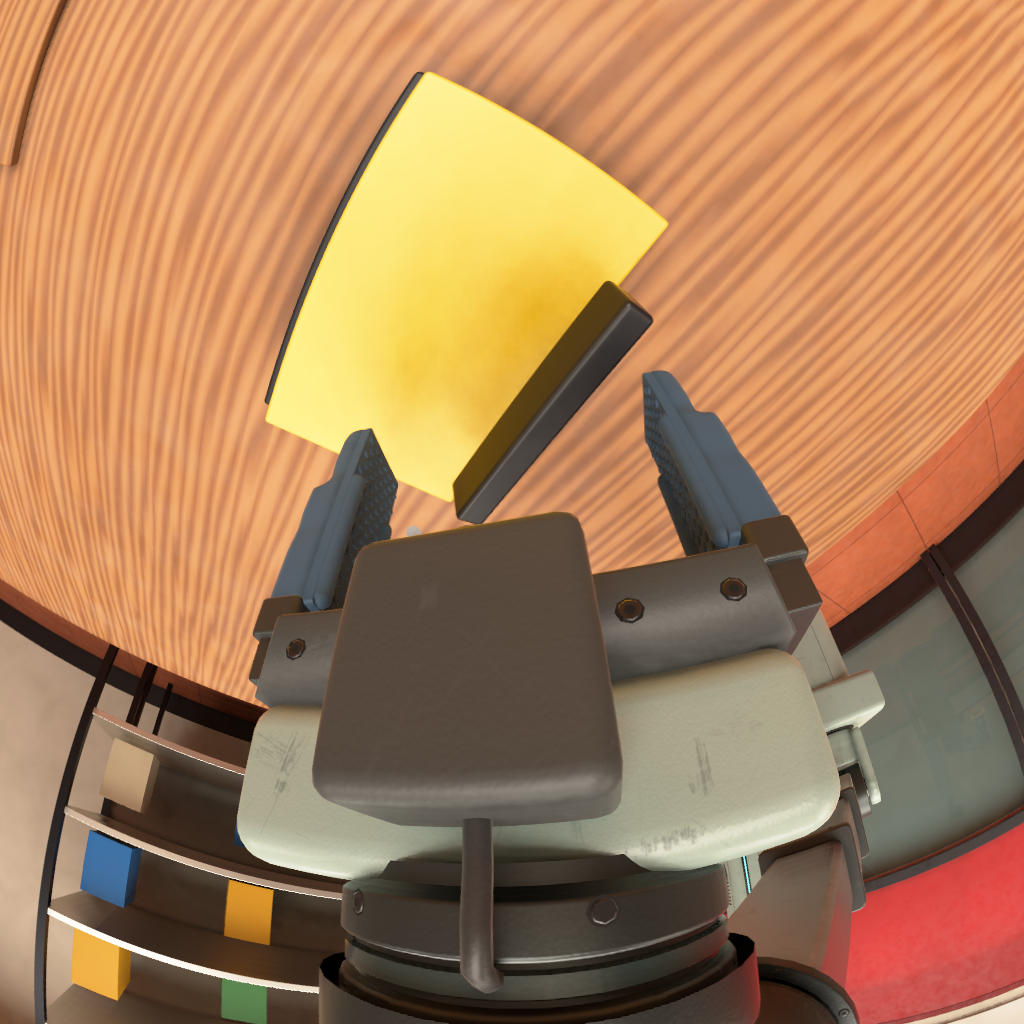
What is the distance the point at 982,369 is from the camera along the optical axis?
200 mm

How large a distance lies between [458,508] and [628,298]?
0.10 meters

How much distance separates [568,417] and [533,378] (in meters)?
0.02

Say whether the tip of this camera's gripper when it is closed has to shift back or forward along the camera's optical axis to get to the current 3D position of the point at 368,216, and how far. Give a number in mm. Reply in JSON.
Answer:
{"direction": "back", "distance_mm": 30}

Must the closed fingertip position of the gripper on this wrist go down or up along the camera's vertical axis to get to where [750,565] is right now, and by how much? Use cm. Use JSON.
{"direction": "down", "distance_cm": 3.8}

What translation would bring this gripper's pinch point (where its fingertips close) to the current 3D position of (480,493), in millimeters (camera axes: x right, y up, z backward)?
(-11, -22, -4)

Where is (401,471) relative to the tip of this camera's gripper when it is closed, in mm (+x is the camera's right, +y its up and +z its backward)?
(-51, -10, -49)

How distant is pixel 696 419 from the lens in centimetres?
11.5

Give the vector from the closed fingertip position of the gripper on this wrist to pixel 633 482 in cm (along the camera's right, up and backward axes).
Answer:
(7.8, -1.0, -12.3)

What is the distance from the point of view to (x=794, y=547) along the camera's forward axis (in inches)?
3.05

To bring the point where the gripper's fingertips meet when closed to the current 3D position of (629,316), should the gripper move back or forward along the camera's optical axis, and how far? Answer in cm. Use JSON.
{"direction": "back", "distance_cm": 4.0}

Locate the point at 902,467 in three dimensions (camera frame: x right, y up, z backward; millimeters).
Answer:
(325, 37, -272)

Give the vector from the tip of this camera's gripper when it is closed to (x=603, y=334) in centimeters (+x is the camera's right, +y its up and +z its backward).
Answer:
(2.7, 2.2, 3.6)

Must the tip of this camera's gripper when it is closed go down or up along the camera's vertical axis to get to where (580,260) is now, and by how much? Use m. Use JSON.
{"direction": "up", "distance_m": 0.060}

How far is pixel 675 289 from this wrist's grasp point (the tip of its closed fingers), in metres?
0.12

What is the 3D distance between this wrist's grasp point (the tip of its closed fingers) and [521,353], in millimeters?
35

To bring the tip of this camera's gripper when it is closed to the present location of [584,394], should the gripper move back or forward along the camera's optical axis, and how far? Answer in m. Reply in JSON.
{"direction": "back", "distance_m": 0.021}

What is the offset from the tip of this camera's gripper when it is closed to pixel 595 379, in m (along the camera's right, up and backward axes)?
(0.026, 0.012, 0.025)

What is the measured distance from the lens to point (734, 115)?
127 millimetres

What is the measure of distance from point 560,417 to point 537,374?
18 millimetres
